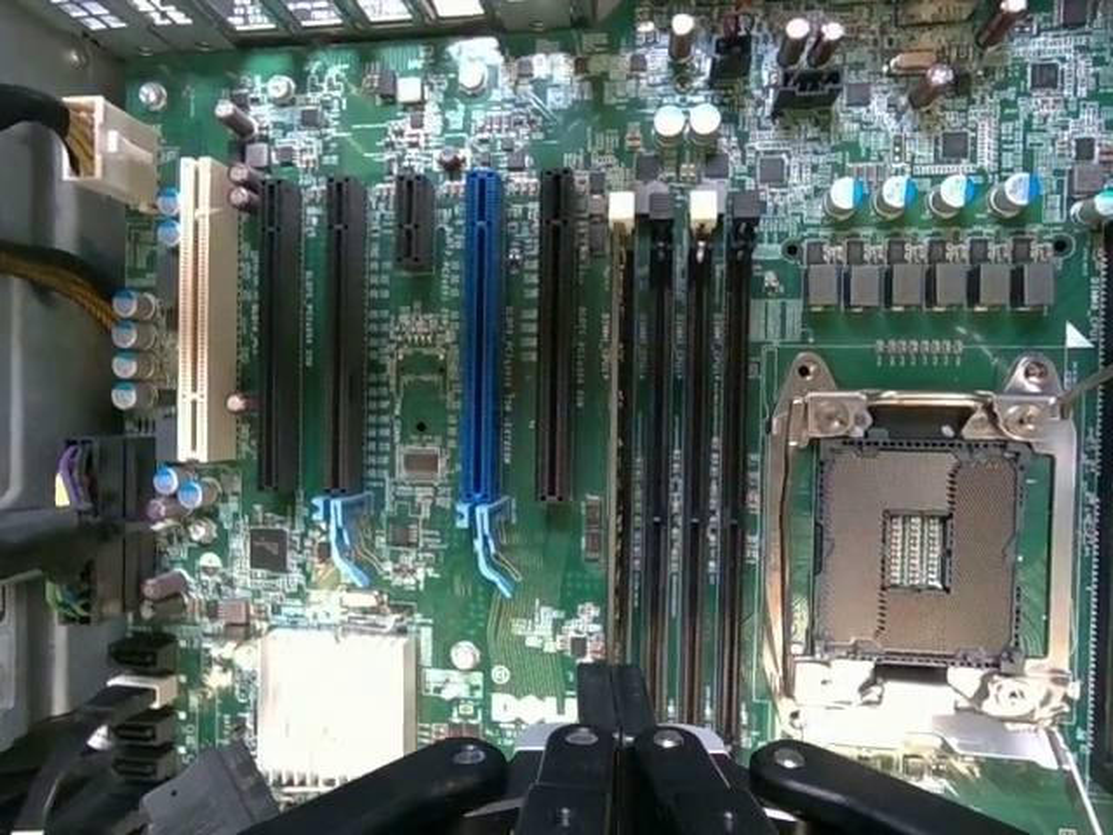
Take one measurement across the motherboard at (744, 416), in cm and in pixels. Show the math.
Physical size ≈ 27.2 cm
Edges: (133, 416), (1101, 416)
Apparent size = 1101 - 133 = 968 px
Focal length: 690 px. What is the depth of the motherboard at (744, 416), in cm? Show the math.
Depth = focal length × physical size / apparent size = 690 × 27.2 / 968 = 19.4 cm
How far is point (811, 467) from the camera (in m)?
0.183
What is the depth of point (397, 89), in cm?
19.7
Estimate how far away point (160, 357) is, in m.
0.208
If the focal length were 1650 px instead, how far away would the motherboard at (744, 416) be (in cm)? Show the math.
Depth = focal length × physical size / apparent size = 1650 × 27.2 / 968 = 46.4 cm
